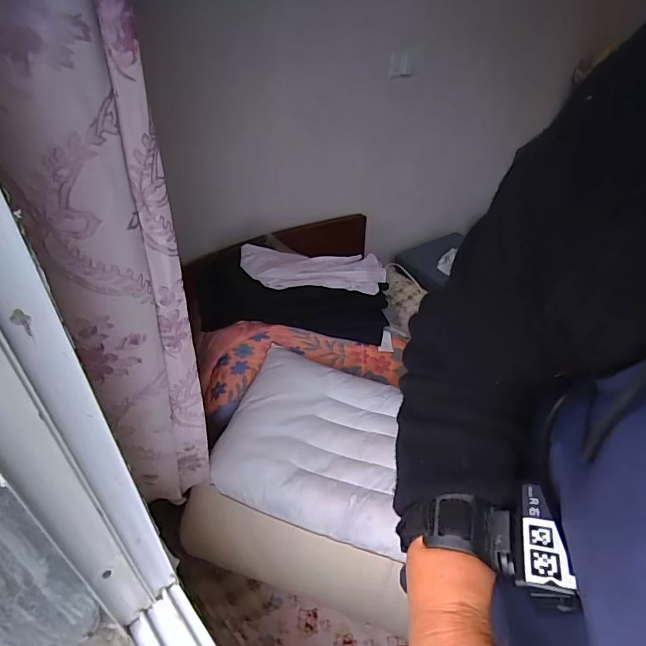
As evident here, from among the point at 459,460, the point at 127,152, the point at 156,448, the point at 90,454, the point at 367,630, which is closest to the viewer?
the point at 459,460

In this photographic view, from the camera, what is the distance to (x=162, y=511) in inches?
37.20

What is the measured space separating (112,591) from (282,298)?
2.781 ft

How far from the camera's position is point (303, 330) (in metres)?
1.207

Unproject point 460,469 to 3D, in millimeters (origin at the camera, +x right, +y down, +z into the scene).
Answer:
(85, 91, 276)

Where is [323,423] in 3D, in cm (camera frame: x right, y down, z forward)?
(0.2, 22.9, 101.2)

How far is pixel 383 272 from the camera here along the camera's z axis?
129.9cm

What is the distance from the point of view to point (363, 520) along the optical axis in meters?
0.851

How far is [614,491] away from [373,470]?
773mm

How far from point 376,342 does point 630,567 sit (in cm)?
110.1

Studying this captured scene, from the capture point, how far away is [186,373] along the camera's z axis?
0.640 m

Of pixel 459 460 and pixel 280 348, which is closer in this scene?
pixel 459 460

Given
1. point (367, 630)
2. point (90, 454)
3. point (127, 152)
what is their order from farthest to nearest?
point (367, 630)
point (127, 152)
point (90, 454)

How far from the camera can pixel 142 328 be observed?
0.518 metres

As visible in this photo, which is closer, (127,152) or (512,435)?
(512,435)

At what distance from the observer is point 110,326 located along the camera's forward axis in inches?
19.38

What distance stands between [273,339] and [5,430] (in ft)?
2.899

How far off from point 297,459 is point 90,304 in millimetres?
602

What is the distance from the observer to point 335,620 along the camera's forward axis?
0.987m

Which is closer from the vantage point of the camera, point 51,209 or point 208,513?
point 51,209

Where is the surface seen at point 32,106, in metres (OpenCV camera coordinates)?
(-0.217, -0.162, 0.334)

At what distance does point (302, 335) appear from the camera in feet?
3.953

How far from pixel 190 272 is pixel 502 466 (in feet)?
3.607
